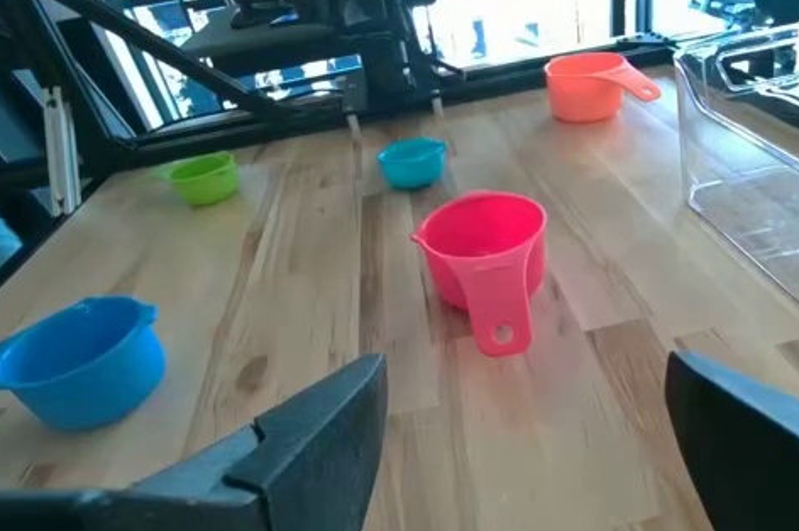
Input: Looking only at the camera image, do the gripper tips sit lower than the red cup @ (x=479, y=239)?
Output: Yes
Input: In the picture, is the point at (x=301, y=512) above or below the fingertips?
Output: Below
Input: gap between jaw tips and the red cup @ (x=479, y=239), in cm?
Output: 27.3
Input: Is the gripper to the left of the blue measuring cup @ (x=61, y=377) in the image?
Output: No
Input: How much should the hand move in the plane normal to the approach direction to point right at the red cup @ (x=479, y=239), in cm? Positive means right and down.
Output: [-1.2, 5.0]
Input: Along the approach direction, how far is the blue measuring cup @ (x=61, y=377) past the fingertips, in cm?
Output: 14.6
